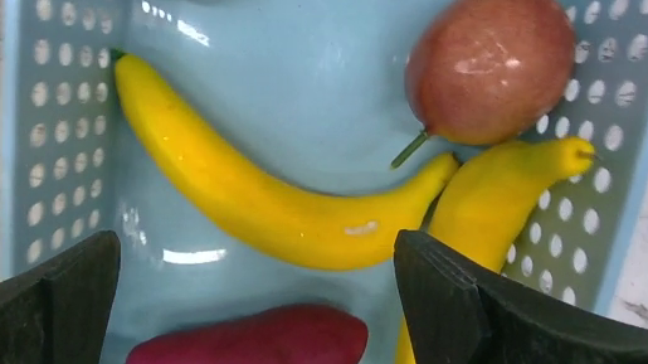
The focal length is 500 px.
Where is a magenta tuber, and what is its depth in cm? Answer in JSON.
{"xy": [248, 359], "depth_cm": 22.0}
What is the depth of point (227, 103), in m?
0.237
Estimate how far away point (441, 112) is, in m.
0.191
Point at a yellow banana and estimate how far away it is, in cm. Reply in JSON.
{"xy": [264, 202], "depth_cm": 21.1}
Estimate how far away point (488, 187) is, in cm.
19.6
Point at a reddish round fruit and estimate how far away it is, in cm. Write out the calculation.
Position in the image: (491, 63)
Endpoints: (444, 10), (537, 119)
Span in pixels = √((537 − 444)² + (119 − 10)²) = 143 px
Actual span ≈ 5.4 cm
Depth = focal length × actual span ÷ span in pixels = 500 × 5.4 ÷ 143 = 18.9 cm
